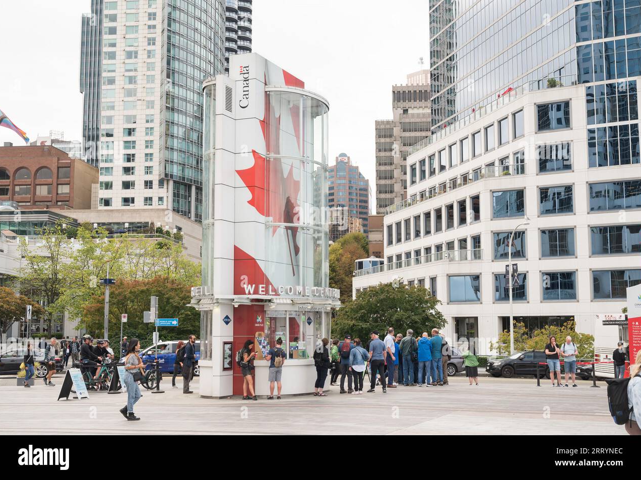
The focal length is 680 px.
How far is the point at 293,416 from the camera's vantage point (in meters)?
15.8

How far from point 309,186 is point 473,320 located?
38.5 m

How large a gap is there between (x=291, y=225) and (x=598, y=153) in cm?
3995

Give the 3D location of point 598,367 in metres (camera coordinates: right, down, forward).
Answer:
(11.58, 5.30, 28.23)

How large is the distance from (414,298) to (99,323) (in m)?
21.2

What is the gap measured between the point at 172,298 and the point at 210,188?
21.5 m

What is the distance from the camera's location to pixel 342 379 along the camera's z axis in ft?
72.9

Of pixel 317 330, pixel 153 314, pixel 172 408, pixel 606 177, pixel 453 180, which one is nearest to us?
pixel 172 408

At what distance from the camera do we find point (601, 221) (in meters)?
53.0

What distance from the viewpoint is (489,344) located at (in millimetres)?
53625

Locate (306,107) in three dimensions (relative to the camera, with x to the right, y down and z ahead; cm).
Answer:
(-49, -451, 2309)

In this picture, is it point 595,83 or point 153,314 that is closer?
point 153,314

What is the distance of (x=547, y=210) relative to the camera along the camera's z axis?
5494 centimetres

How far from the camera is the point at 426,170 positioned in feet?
243

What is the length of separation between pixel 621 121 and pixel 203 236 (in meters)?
42.9

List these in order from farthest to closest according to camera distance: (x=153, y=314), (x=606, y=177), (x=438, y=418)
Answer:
1. (x=606, y=177)
2. (x=153, y=314)
3. (x=438, y=418)

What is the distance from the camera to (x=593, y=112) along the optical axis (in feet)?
178

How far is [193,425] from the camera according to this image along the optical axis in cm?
1423

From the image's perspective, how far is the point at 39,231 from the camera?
2724 inches

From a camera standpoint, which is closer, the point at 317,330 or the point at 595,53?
the point at 317,330

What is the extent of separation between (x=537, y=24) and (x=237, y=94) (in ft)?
158

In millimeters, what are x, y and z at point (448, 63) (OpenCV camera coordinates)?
(14906, -20589, 78750)

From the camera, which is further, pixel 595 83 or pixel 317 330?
pixel 595 83
